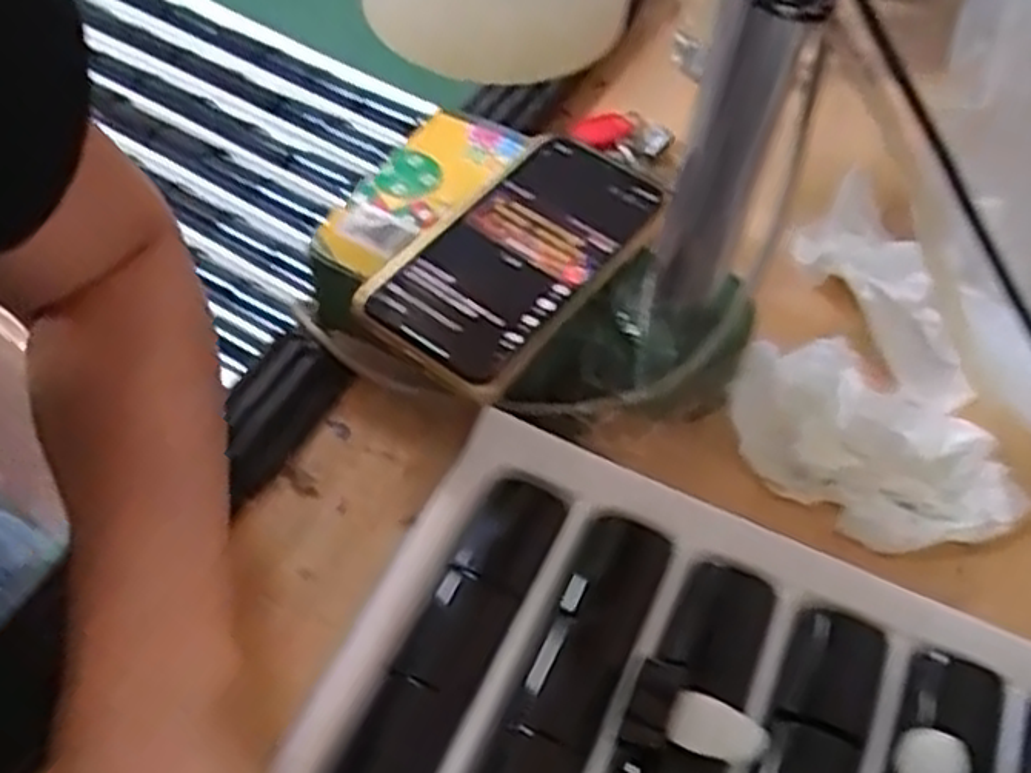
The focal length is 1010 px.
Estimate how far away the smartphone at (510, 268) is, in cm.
44.9
